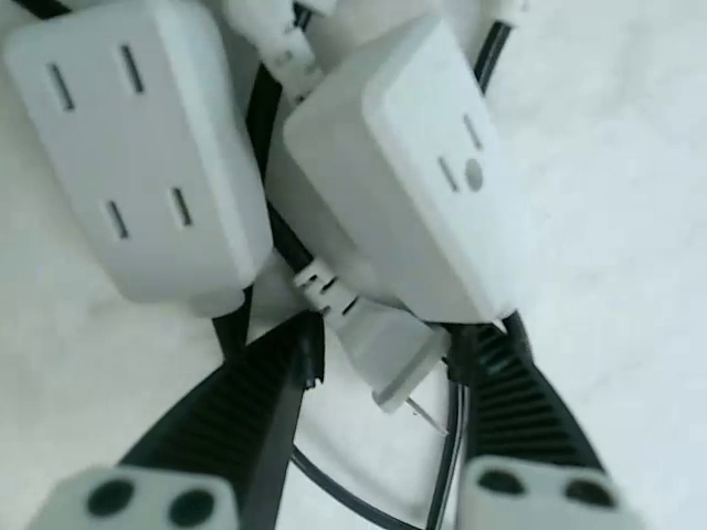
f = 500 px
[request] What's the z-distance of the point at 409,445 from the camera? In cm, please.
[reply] Approximately 13.4 cm.
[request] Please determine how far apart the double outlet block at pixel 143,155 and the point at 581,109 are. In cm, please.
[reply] Approximately 9.0 cm.
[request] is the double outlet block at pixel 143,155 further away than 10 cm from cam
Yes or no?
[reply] No.
